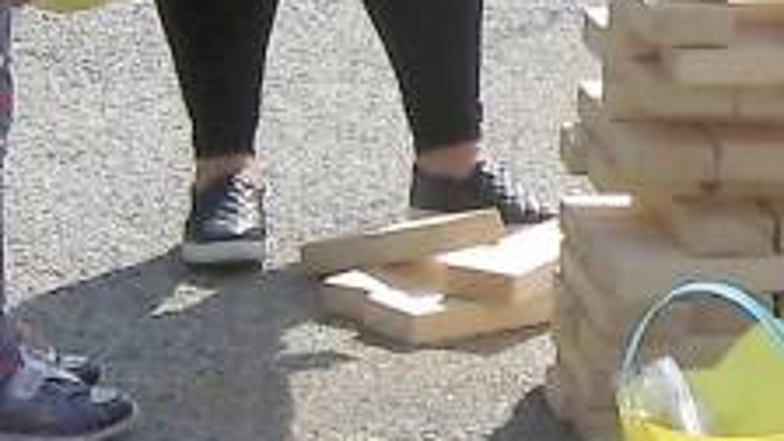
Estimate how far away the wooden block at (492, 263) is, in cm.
819.5
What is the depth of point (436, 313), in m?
8.097
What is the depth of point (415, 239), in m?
8.331
